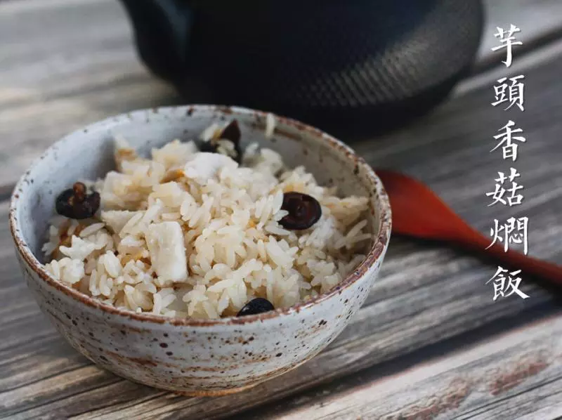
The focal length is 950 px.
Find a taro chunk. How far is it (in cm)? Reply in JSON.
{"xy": [167, 251], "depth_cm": 30.5}
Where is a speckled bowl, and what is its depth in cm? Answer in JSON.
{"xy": [192, 338], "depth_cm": 28.2}
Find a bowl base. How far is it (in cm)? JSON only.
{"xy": [213, 392], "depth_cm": 32.2}
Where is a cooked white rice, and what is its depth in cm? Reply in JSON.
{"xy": [206, 234], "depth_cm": 31.3}
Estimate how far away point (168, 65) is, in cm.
45.0
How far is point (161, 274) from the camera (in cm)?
30.4
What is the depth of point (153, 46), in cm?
44.5
